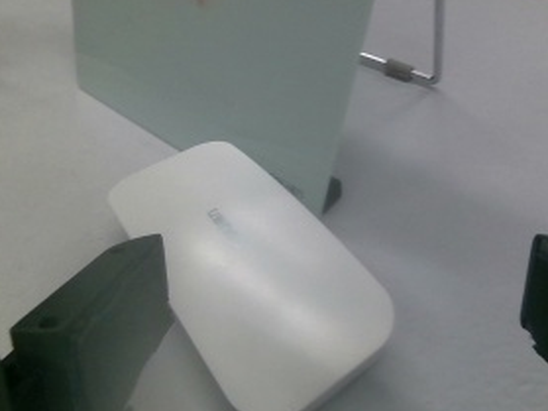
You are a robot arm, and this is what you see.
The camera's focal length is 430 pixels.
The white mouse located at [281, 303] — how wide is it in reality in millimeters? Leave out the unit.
62
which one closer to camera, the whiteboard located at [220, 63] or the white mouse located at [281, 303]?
white mouse
